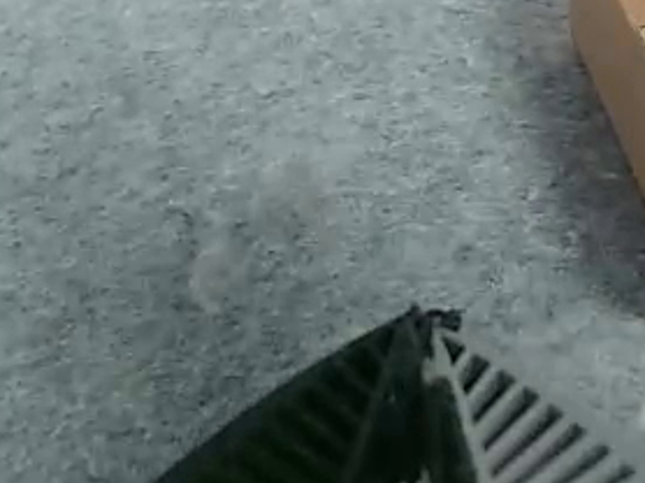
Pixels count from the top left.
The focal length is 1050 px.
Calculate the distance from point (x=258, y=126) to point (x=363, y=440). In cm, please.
Approximately 24.8 centimetres.
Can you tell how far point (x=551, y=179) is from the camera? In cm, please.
Approximately 30.2 centimetres.
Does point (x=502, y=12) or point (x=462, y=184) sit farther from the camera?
Point (x=502, y=12).
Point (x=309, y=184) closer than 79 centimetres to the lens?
Yes.
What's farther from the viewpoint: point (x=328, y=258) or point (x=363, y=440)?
Point (x=328, y=258).
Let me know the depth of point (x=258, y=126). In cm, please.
Approximately 34.7 centimetres.
